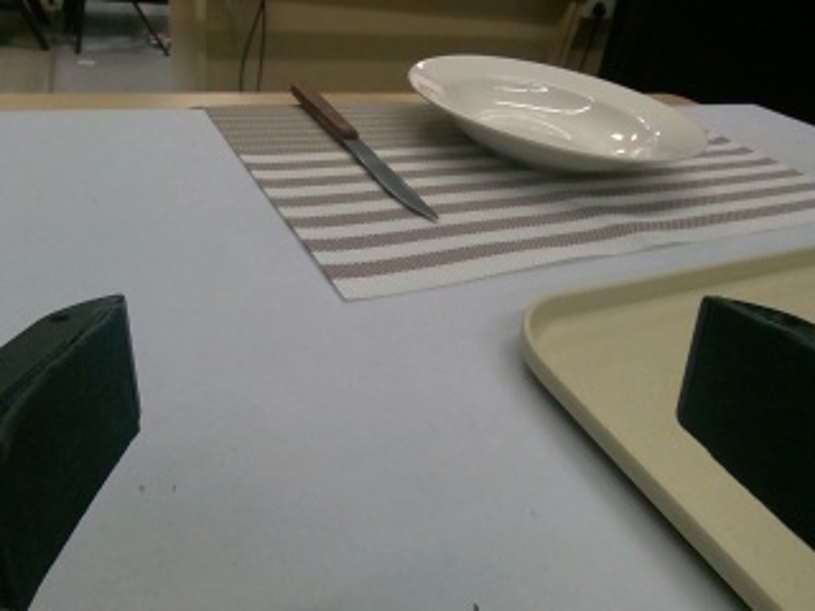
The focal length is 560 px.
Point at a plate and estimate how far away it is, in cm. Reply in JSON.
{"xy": [553, 110], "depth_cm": 45.9}
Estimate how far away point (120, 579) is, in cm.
13.3
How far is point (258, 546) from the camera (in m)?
0.144
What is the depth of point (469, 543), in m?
0.151
